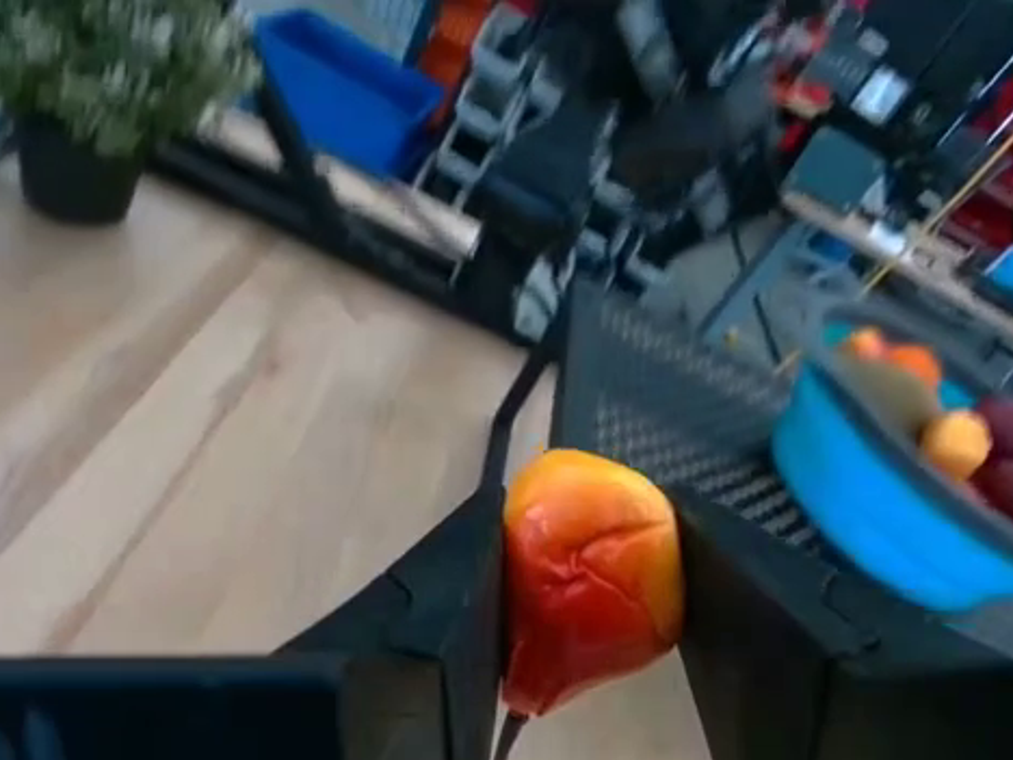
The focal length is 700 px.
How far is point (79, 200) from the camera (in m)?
0.468
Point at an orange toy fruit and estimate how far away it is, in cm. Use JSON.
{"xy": [591, 553], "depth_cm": 8.7}
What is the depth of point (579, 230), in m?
0.559
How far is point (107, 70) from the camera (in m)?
0.379
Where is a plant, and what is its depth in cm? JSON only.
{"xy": [122, 66], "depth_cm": 38.2}
